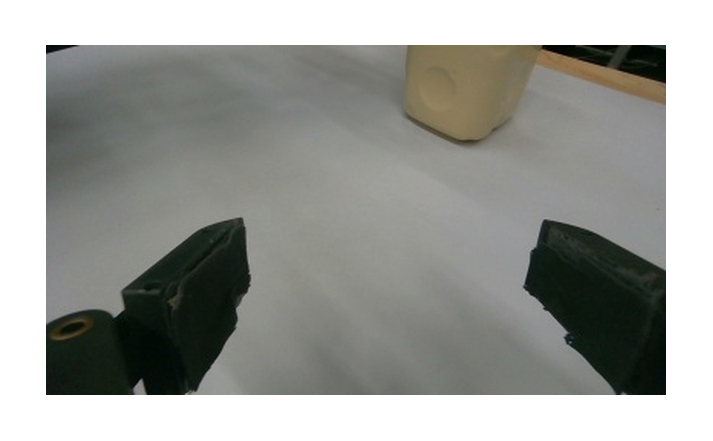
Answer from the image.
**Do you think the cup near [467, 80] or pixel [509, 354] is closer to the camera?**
pixel [509, 354]

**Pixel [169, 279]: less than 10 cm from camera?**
yes

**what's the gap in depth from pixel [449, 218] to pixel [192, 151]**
5.1 cm

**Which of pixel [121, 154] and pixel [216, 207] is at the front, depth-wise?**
pixel [216, 207]

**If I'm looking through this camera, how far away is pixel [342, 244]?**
20.9 cm

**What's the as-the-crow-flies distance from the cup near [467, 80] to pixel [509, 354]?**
17.6 cm

